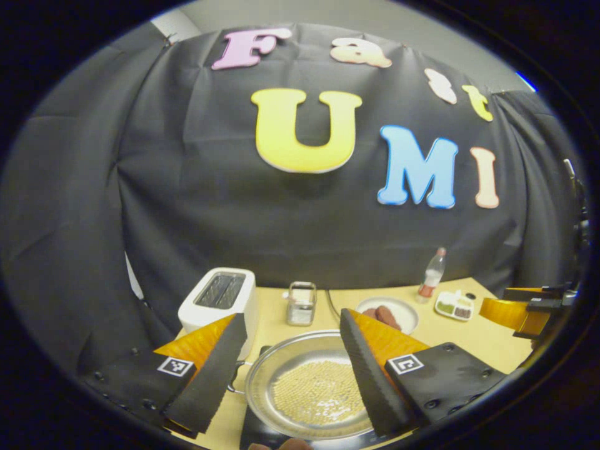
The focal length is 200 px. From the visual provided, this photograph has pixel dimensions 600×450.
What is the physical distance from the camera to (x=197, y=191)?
0.539 m

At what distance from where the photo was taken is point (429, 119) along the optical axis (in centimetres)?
52.9

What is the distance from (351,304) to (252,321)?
1.163 feet

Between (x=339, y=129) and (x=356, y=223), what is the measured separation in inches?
13.37

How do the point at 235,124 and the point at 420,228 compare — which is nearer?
the point at 235,124

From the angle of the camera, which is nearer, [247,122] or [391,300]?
[247,122]

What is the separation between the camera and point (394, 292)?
26.85 inches

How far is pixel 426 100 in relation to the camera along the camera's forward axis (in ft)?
1.657

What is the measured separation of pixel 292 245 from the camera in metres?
0.632

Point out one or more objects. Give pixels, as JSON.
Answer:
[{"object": "black induction cooktop", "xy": [257, 434]}, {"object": "shallow steel pot", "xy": [307, 387]}]

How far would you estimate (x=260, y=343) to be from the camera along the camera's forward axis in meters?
0.432

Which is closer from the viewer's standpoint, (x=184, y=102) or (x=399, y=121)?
(x=184, y=102)

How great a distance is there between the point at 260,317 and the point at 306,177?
1.619 feet

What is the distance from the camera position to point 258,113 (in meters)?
0.497

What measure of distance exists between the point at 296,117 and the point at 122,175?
639 millimetres

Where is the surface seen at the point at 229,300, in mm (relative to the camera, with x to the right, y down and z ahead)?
(-150, 185, 384)

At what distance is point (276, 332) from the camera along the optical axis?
0.482 metres

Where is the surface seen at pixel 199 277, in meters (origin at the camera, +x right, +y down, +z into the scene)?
(-0.367, 0.220, 0.641)
